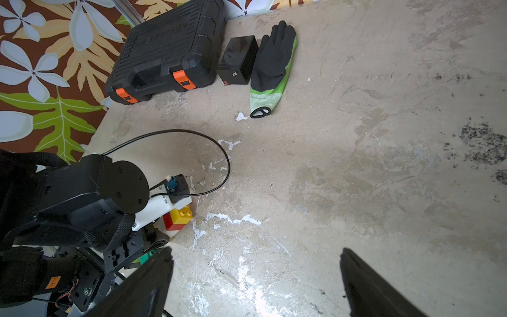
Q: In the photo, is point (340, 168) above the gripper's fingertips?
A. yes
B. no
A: A.
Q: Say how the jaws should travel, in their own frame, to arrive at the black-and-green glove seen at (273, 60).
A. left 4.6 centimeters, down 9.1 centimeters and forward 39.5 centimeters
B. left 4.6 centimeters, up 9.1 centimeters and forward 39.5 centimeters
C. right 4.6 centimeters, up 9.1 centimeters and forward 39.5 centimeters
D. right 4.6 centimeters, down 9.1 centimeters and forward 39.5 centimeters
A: C.
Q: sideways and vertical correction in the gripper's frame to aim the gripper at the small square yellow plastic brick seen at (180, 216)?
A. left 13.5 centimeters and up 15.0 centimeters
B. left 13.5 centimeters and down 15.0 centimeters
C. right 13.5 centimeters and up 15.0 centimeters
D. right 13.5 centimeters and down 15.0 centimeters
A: B.
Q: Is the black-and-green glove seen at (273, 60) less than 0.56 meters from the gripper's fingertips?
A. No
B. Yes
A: B.
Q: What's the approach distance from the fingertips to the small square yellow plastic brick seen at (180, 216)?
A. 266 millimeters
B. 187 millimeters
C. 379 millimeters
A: B.
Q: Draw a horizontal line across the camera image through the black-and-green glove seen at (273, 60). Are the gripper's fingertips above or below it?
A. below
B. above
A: A.
